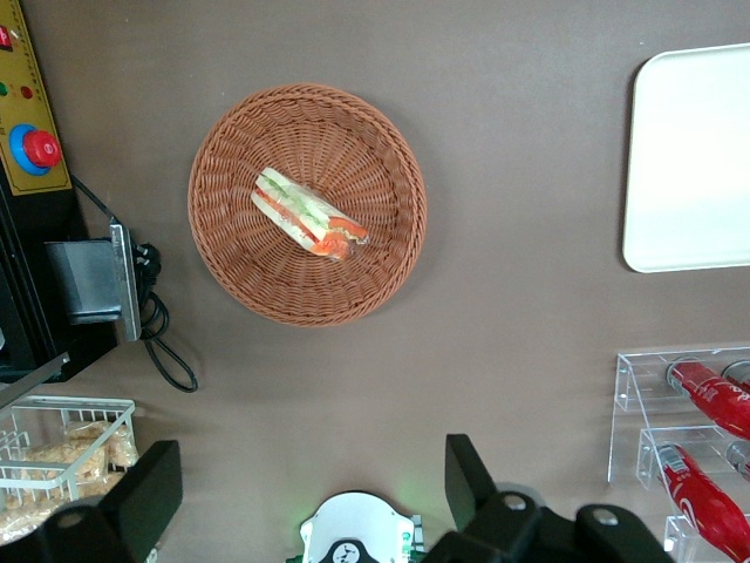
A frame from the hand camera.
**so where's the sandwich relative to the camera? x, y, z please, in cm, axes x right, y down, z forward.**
-7.8, -7.8, 49.3

